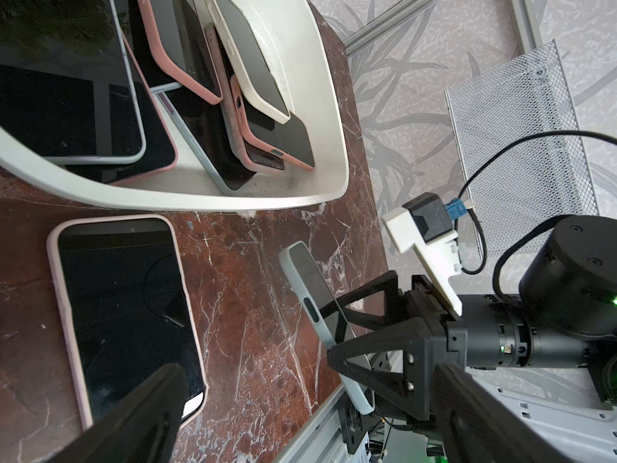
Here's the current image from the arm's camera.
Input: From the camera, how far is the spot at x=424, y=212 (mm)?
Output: approx. 197mm
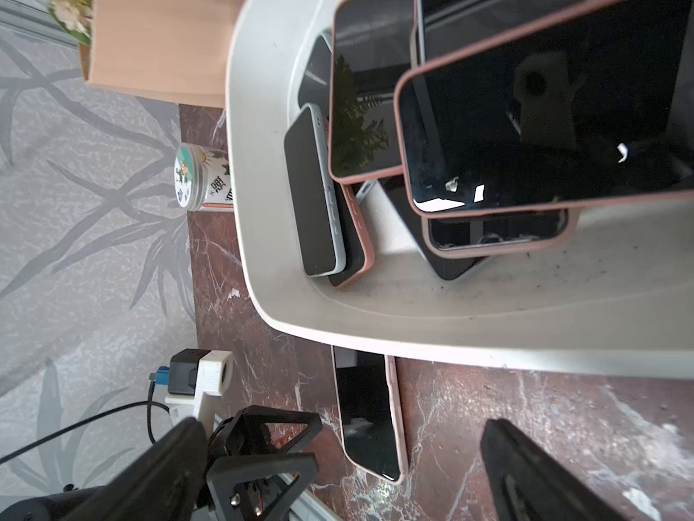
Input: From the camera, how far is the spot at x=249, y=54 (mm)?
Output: approx. 290mm
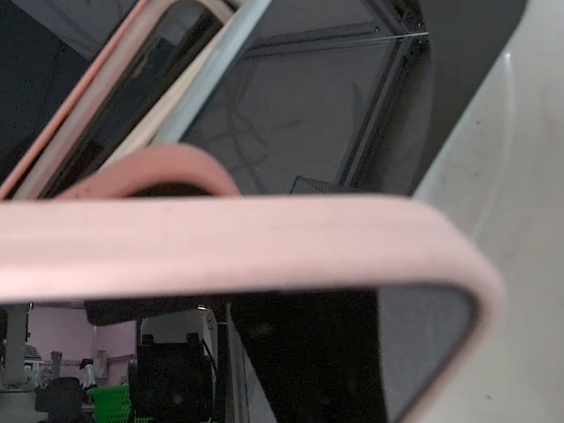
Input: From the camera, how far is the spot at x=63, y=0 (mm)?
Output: approx. 95mm
